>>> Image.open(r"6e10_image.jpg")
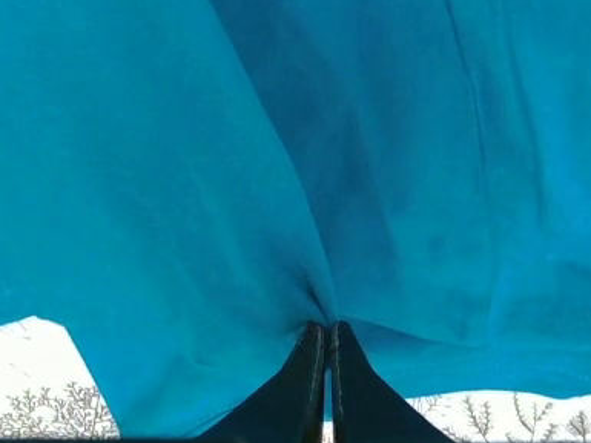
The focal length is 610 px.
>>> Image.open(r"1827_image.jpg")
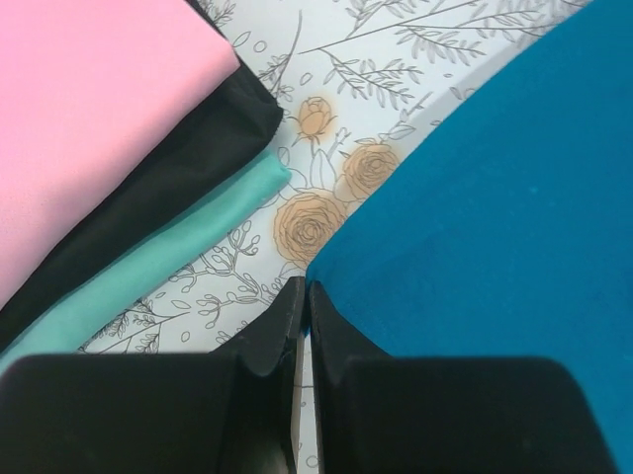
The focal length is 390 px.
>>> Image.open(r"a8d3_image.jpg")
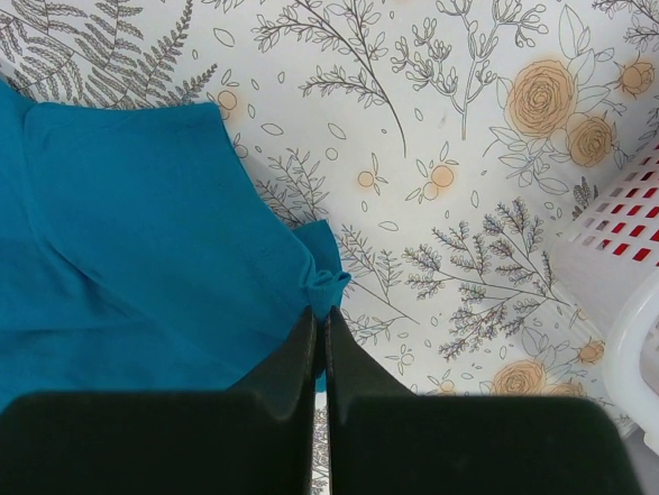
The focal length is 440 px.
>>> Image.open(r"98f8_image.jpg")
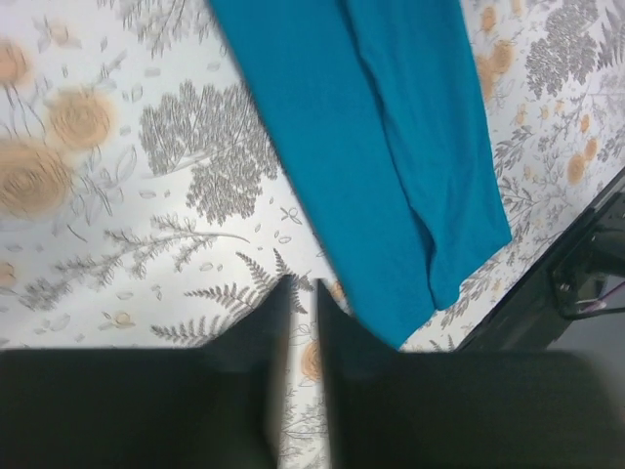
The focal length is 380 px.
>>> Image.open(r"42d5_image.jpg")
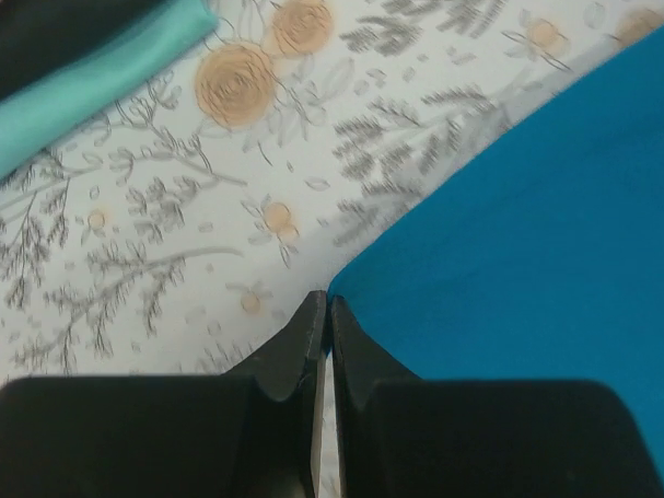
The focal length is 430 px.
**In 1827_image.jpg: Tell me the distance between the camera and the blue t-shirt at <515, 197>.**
~16 cm

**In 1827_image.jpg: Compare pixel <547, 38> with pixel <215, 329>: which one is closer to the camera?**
pixel <547, 38>

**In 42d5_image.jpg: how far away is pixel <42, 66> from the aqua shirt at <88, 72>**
~2 cm

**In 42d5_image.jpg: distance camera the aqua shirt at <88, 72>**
~20 cm

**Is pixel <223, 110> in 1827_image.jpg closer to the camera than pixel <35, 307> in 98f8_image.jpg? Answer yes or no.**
yes

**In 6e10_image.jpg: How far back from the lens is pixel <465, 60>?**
~16 cm

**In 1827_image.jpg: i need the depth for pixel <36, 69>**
~15 cm

